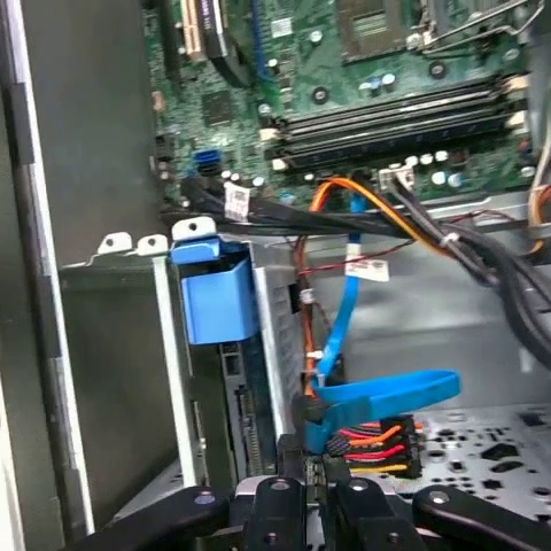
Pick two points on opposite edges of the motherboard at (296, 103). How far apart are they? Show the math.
True size ≈ 24.3 cm
Endpoints: (153, 103), (526, 103)
Apparent size = 526 - 153 = 373 px
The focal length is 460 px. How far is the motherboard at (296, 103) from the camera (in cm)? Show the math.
Distance = focal length * true size / apparent size = 460 * 24.3 / 373 = 30.0 cm
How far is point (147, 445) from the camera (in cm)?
25.5
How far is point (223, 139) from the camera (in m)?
0.317
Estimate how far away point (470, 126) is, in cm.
26.4
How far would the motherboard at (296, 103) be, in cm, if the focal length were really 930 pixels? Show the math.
Distance = focal length * true size / apparent size = 930 * 24.3 / 373 = 60.6 cm
